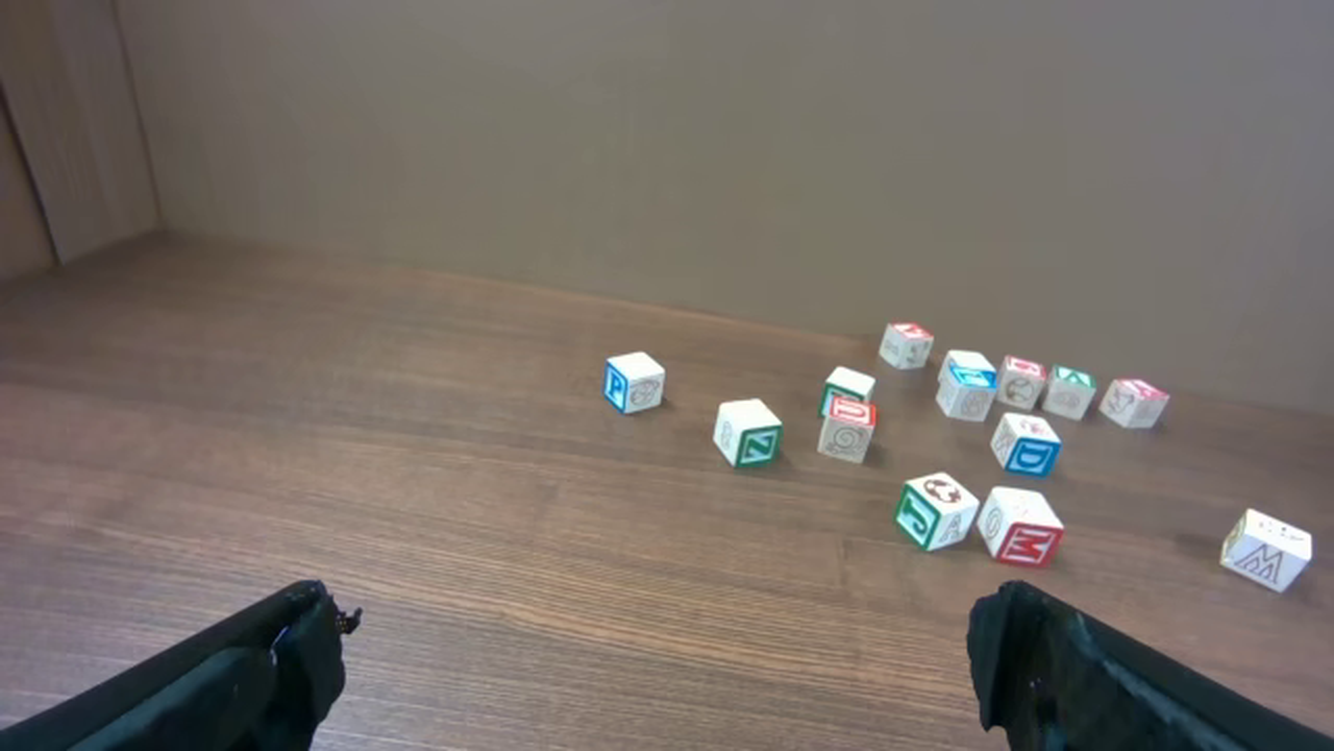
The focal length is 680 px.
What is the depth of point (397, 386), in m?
0.453
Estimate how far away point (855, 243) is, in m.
0.581
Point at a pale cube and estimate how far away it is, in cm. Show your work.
Pixel: (1266, 545)
Edge pixels: (1254, 581), (1279, 522)
Span in the image = √((1279 - 1254)² + (581 - 522)²) = 64 px
True span ≈ 3.8 cm
Depth = focal length · true span / span in the image = 680 · 3.8 / 64 = 40.4 cm
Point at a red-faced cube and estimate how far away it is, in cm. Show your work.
Pixel: (1022, 528)
Edge pixels: (1015, 564), (1024, 492)
Span in the image = √((1024 - 1015)² + (564 - 492)²) = 73 px
True span ≈ 4.1 cm
Depth = focal length · true span / span in the image = 680 · 4.1 / 73 = 38.2 cm
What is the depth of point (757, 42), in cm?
51.3
